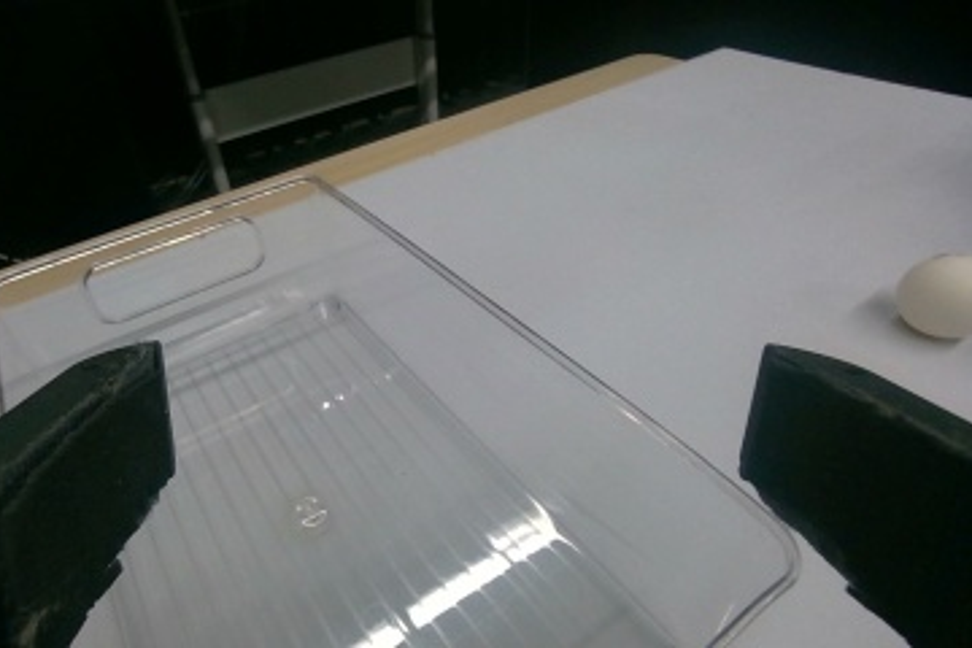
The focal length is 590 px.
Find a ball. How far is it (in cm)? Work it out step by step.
Location: (940, 292)
Endpoints: (935, 257), (935, 338)
Size in the image = 338 − 257 = 81 px
Real size ≈ 3.8 cm
Depth = focal length × real size ÷ size in the image = 590 × 3.8 ÷ 81 = 27.7 cm
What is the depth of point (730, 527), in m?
0.15
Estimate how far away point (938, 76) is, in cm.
61.8
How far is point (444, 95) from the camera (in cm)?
220.4
